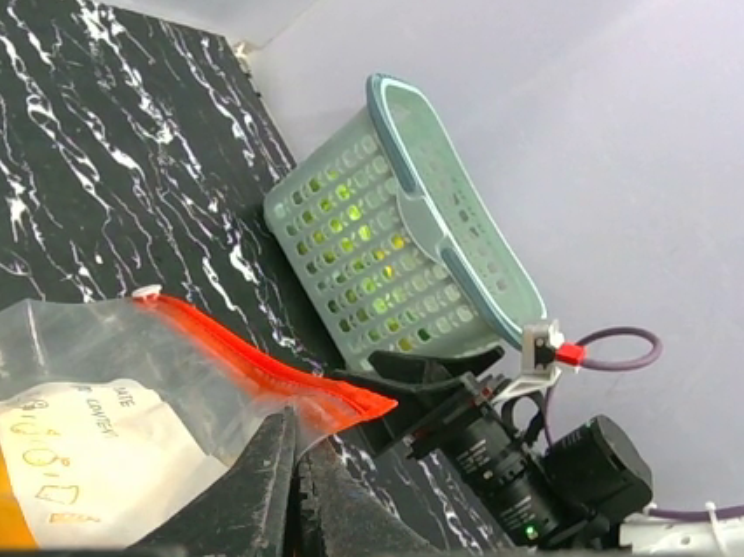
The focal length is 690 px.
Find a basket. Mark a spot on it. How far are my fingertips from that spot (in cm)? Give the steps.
Where the fingertips would meet: pixel (293, 437), depth ≈ 14.9 cm
Basket: pixel (406, 266), depth ≈ 61.4 cm
Forward = object depth − fingertip depth = 61.4 − 14.9 = 46.5 cm
Right of the fingertips ≈ 9.5 cm
Down from the fingertips ≈ -9.4 cm
Straight-line distance = √(forward² + right² + down²) = √(46.5² + 9.5² + (-9.4)²) = 48.4 cm
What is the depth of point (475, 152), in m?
0.817
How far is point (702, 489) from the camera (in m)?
0.768
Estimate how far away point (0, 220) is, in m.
0.432
